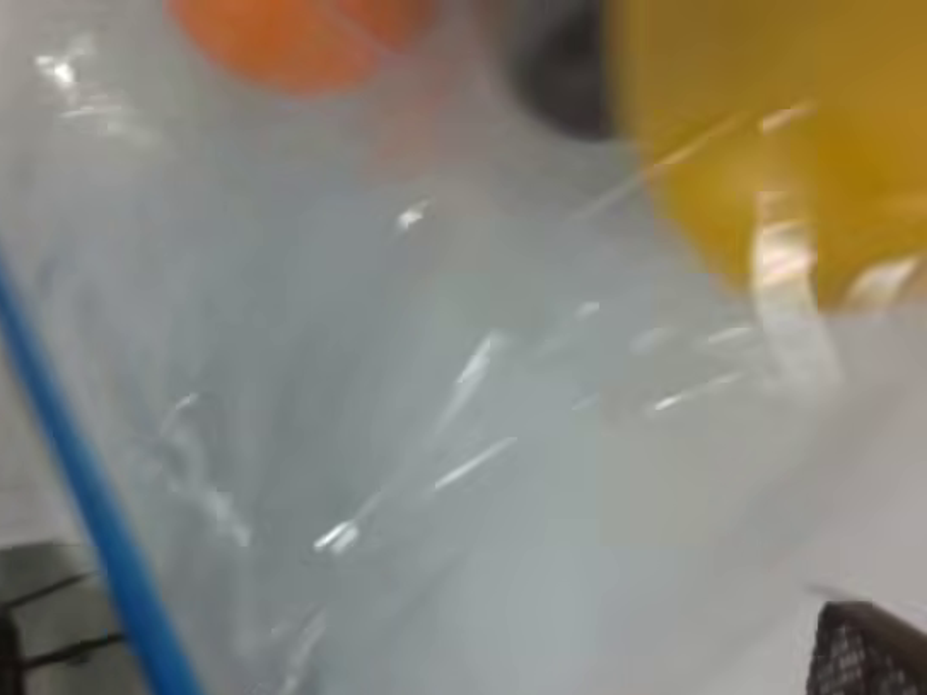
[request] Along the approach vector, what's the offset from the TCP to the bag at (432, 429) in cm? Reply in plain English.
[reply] The approach depth from the fingertips to the bag at (432, 429) is about 21.3 centimetres.
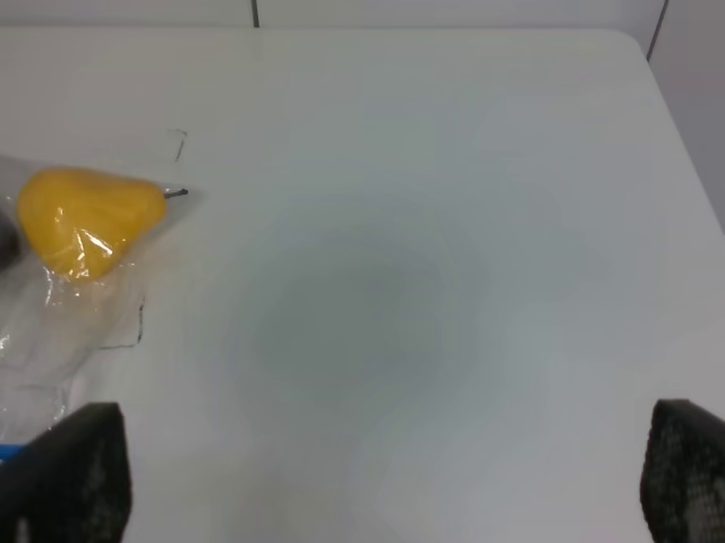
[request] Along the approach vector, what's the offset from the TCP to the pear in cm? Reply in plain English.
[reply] The approach depth from the fingertips to the pear is about 36.6 centimetres.
